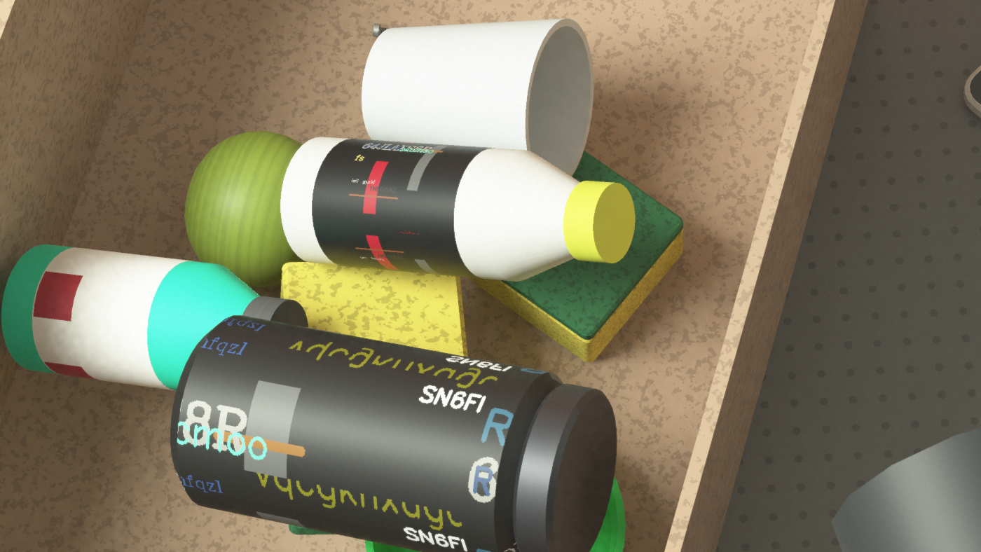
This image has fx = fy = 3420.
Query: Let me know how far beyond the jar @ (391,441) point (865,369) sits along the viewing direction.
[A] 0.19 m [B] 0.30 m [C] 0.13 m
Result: [A]
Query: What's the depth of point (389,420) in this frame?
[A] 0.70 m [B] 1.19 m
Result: [B]
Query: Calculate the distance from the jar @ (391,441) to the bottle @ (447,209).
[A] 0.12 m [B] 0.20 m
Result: [A]
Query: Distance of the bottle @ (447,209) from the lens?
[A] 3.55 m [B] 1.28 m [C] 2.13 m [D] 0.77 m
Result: [B]
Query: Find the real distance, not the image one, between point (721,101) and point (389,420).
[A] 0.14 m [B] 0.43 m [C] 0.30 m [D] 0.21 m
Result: [C]
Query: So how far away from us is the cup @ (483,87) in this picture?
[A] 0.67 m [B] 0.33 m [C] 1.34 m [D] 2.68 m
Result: [C]
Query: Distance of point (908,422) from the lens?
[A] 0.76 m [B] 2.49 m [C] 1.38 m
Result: [C]
